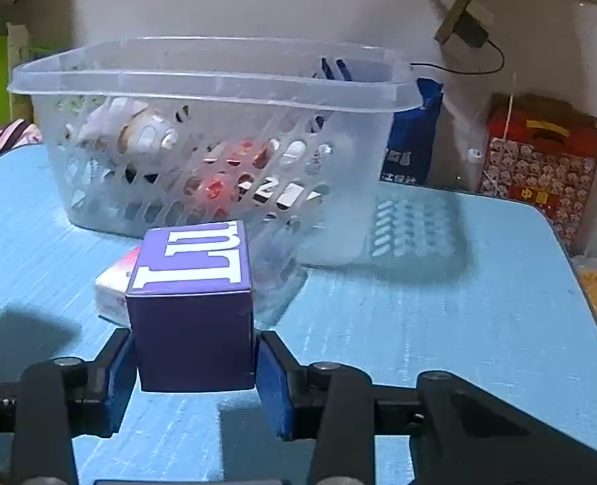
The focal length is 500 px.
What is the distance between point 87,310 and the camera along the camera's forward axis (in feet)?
0.92

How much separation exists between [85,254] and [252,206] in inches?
4.84

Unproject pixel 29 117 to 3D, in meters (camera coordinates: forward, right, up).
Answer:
(1.122, -0.671, 0.319)

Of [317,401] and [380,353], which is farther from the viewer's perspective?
[380,353]

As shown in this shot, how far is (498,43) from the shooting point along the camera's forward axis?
931 mm

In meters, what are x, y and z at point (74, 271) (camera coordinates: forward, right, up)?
(0.313, -0.148, -0.020)

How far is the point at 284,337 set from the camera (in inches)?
10.91

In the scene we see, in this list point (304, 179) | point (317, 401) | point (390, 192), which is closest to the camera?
point (317, 401)

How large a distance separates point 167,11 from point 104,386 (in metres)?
1.16

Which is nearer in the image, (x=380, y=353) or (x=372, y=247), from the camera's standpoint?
(x=380, y=353)

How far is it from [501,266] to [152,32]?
3.356 ft

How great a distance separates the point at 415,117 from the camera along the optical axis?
2.951 feet

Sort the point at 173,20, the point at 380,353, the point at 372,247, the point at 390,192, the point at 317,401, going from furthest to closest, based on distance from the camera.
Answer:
the point at 173,20 → the point at 390,192 → the point at 372,247 → the point at 380,353 → the point at 317,401

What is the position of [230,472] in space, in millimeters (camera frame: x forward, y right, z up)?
(195, -25, -96)

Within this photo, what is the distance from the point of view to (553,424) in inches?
8.93

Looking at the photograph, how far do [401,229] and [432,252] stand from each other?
0.124 feet

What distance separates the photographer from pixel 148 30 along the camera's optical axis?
3.593 ft

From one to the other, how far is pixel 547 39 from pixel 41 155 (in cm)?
95.8

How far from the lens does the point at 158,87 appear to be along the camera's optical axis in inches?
10.84

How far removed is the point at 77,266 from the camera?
1.048 feet

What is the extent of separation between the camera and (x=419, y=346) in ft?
0.91

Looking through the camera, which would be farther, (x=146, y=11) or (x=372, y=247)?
(x=146, y=11)

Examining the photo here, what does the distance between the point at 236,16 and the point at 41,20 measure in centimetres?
56.8
